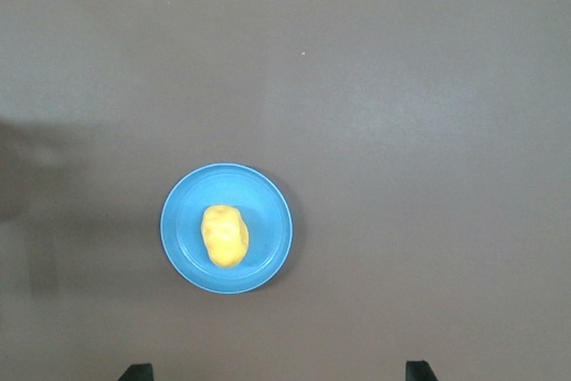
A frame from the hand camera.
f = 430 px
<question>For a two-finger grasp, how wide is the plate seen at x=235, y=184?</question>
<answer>19.9 centimeters</answer>
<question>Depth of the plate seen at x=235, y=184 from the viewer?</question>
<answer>64.9 centimeters</answer>
